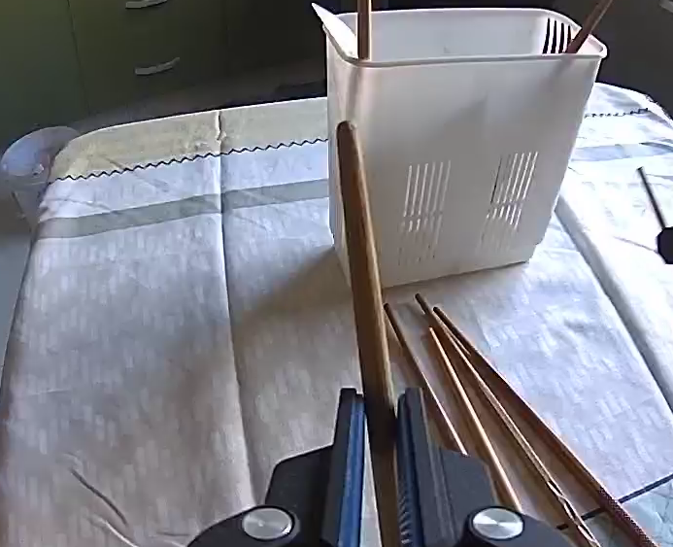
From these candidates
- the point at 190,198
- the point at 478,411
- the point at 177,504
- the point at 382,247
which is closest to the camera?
the point at 177,504

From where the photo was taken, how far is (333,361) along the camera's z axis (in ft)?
1.10

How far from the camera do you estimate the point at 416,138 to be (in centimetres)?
29.1

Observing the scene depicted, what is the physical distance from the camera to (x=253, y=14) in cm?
175.7

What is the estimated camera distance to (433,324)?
35.1 cm

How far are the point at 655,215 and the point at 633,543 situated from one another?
0.28 meters

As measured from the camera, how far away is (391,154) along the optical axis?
0.30m

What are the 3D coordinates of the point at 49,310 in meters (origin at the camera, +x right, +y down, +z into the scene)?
(-0.188, 0.024, 0.358)

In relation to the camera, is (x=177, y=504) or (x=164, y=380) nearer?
(x=177, y=504)

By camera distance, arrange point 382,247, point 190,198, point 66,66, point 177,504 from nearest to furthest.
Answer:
point 177,504 < point 382,247 < point 190,198 < point 66,66

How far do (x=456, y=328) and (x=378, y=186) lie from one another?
0.327 feet

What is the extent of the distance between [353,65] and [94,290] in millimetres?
227

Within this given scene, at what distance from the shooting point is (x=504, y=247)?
370mm

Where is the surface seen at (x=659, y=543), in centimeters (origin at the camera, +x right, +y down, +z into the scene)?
(16.3, 14.0, 25.0)

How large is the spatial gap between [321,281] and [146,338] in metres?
0.12

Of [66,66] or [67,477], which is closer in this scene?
[67,477]

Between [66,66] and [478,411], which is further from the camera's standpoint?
[66,66]

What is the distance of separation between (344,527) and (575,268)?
0.35 metres

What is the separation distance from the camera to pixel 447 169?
12.25 inches

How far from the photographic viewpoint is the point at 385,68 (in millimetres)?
256

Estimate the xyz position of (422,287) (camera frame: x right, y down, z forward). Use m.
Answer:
(0.055, 0.009, 0.376)

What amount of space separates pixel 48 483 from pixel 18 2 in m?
1.54

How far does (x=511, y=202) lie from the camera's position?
342mm
